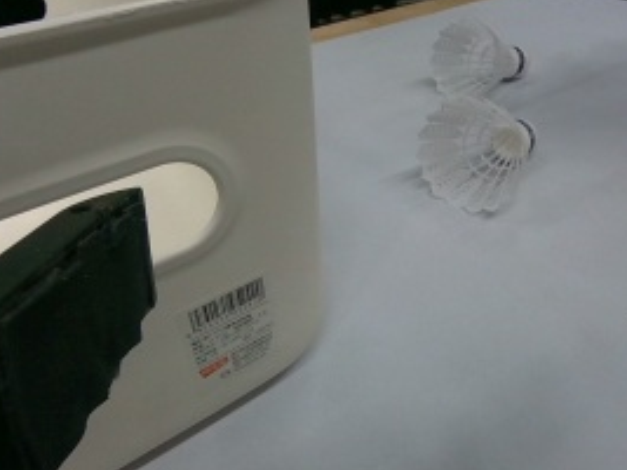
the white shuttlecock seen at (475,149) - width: 57 mm
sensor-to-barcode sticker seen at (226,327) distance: 159 mm
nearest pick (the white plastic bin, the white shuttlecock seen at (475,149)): The white plastic bin
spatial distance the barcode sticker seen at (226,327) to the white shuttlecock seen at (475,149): 188 mm
